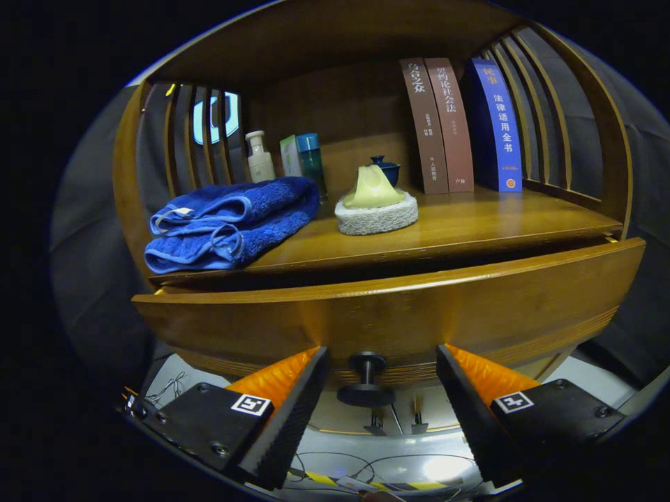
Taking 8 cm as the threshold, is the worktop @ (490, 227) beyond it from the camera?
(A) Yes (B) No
A
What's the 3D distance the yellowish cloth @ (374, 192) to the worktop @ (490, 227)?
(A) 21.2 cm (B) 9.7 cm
B
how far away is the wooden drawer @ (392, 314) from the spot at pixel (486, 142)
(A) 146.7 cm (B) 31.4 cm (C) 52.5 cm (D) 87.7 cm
B
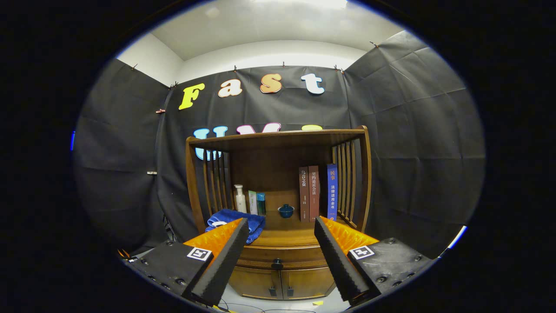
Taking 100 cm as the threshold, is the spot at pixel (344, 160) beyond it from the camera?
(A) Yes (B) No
B
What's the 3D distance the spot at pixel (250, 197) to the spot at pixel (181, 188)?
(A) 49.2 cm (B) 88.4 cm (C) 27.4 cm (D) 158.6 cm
B
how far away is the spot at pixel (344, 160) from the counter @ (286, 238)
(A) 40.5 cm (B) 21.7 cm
A
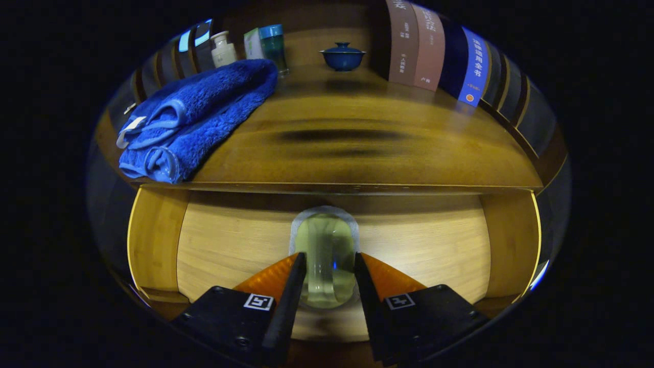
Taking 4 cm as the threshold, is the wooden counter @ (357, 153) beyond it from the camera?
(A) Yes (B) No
A
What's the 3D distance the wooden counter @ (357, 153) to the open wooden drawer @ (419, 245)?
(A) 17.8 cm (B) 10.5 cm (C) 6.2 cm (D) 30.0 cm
B
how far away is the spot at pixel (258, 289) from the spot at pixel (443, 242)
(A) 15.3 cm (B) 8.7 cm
A
